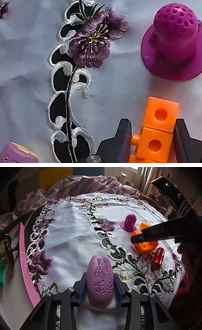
What's the camera depth reading for the surface at (188,126)? Reply in plain English.
11.9 cm, roughly.
Tell me how far into the scene the surface at (135,15) sits, measured from the camera. Reply in plain English.
Roughly 15.9 cm from the viewpoint.
Estimate depth: the surface at (50,28). Reply in plain English.
Depth: 19.3 cm.
How far away from the viewer does the surface at (11,100) sit? Reply in plain English.
Estimated at 18.8 cm.
how far is it the surface at (50,28) to the surface at (33,21)
Reply in plain English.
That's roughly 3.5 cm.
Which sits closer to the camera, the surface at (8,146) or the surface at (33,21), in this frame? Reply in plain English.
Going with the surface at (8,146).
Less than 9 cm between the lens and the surface at (10,148)? Yes or no?
No.
In the actual world, the surface at (188,126) is how far from the surface at (8,146)? Reply in plain English.
I get 15.0 cm.
